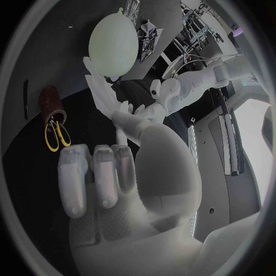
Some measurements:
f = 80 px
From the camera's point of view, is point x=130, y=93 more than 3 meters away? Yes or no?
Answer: no
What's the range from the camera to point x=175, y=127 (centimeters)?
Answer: 175.5 centimeters from the camera.
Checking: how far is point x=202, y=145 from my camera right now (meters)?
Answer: I'd say 1.603 meters.
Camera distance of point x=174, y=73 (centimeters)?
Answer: Depth: 160.7 centimeters.
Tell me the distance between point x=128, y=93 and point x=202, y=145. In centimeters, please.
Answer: Around 207.3 centimeters.
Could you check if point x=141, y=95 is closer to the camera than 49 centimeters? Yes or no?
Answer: no
